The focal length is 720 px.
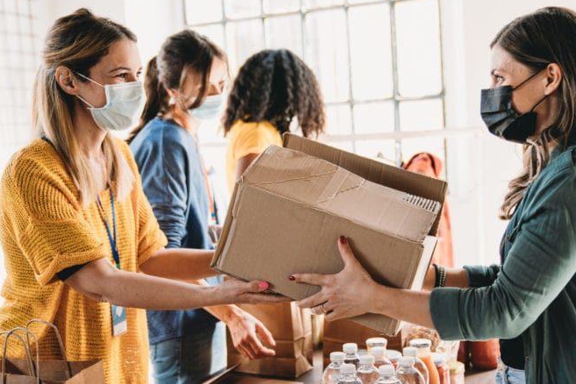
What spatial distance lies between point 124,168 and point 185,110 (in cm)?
68

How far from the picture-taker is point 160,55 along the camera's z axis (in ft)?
8.18

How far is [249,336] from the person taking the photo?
1893 millimetres

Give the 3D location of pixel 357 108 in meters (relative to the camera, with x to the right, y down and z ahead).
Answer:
(0.39, -0.47, 4.01)

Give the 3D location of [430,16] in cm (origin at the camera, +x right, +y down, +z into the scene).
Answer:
(75, -93, 377)

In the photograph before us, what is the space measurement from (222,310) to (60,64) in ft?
2.49

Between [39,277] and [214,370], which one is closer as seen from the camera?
[39,277]

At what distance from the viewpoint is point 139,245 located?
6.28 feet

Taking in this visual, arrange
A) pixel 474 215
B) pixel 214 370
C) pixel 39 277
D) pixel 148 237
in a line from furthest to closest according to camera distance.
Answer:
pixel 474 215
pixel 214 370
pixel 148 237
pixel 39 277

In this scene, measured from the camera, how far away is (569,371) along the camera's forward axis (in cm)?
128

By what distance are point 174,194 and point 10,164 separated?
2.14 ft

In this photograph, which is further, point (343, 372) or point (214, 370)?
point (214, 370)

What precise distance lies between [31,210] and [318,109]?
63.0 inches

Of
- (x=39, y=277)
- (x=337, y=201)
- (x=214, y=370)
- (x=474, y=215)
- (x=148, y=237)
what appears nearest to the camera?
(x=337, y=201)

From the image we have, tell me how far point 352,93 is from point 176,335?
217 cm

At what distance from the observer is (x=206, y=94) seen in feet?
8.11

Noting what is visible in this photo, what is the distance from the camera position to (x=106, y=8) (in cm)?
412

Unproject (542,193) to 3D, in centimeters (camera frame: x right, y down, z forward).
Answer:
(46, 0, 128)

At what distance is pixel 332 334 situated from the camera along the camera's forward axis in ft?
6.31

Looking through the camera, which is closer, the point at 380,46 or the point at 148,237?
the point at 148,237

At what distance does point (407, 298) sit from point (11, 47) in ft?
10.7

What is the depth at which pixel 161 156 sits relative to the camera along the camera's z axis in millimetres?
2231

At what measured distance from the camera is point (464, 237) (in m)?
3.50
